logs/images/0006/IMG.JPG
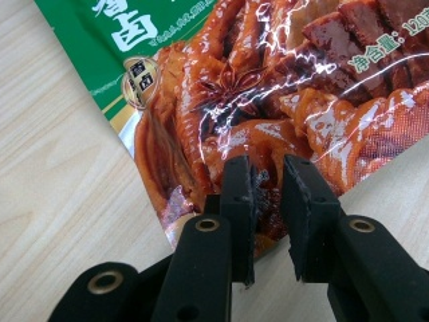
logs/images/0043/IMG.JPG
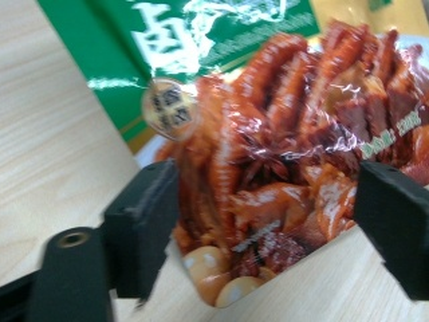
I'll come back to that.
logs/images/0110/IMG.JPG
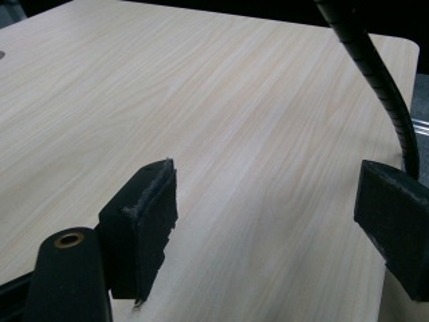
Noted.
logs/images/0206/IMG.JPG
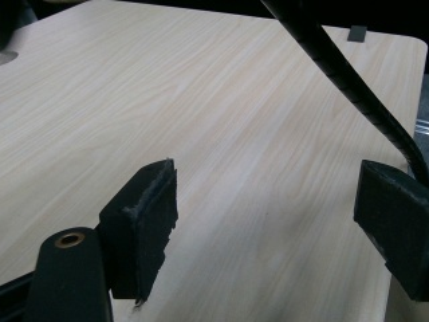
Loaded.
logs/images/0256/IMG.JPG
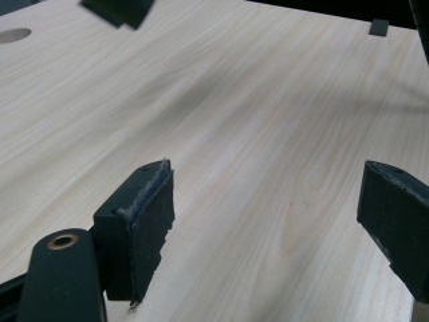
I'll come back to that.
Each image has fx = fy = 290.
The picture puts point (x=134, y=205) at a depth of 7.3 cm.
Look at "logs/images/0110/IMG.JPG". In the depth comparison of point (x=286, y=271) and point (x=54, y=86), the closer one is point (x=286, y=271).
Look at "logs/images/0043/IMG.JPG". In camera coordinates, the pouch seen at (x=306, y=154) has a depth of 13.7 cm.
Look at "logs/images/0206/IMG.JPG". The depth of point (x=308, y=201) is 19.8 cm.
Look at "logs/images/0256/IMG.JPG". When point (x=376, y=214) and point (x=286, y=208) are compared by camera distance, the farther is point (x=286, y=208).
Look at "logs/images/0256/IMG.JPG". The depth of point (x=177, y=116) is 26.6 cm.
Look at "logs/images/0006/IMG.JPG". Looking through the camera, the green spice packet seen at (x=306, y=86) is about 10.1 cm away.
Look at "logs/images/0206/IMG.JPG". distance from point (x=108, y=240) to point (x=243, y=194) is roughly 14.6 cm
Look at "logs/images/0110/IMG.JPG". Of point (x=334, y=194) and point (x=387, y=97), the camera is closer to point (x=387, y=97).
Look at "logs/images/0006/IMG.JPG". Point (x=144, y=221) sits 12.9 cm from the camera.
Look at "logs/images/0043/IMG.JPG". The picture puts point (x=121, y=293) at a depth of 7.3 cm.
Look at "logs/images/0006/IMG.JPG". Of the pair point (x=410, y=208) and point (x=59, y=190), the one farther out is point (x=59, y=190).
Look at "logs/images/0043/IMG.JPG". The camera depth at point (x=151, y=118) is 13.1 cm.
